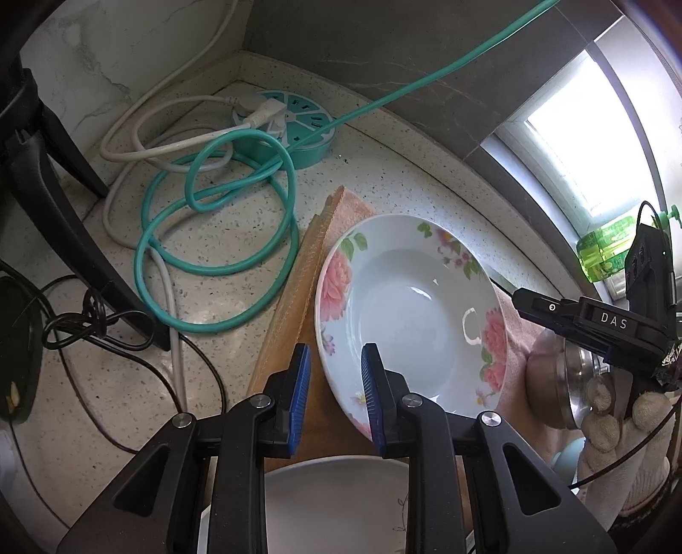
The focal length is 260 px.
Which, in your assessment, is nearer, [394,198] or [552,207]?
[394,198]

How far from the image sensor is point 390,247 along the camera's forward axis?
19.3 cm

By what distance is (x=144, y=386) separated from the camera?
0.450 ft

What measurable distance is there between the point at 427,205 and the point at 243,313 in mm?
257

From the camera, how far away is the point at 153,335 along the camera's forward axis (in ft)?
0.402

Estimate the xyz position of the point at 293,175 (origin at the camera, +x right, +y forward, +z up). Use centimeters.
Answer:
(-3.4, 18.7, 8.1)

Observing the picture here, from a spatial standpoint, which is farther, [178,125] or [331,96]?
[331,96]

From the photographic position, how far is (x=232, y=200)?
0.693 ft

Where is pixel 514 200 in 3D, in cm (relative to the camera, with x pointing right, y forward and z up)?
(27.7, 32.9, 12.8)

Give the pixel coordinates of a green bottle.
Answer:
(605, 252)

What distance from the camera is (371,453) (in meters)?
0.149

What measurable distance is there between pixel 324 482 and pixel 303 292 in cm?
12.0

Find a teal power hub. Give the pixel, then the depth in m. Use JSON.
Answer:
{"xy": [294, 124], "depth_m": 0.235}

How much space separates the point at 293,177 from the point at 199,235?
8.9 cm

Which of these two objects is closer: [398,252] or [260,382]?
[260,382]

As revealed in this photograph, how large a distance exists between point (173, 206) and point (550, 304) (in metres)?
0.286

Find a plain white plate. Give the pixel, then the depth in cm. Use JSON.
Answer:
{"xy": [333, 490], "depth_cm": 12.8}

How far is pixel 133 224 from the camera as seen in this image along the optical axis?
16.8 cm

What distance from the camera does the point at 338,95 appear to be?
275mm

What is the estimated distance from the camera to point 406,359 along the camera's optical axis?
18.4 centimetres
